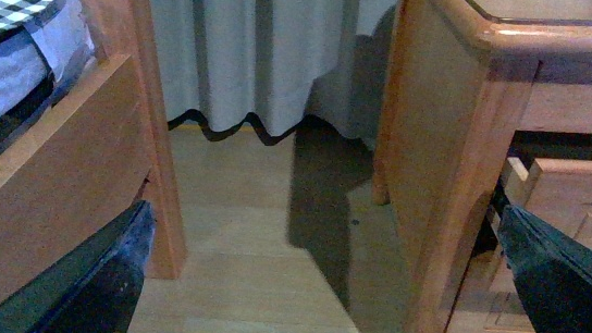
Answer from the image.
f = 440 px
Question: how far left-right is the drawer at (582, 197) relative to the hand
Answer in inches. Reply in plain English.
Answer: In the left-right direction, the drawer at (582, 197) is displaced from the claw by 9.7 inches right.

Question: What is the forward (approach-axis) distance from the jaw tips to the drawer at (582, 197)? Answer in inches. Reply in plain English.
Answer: Looking down the gripper's axis, the fingertips are behind the drawer at (582, 197) by 8.4 inches.

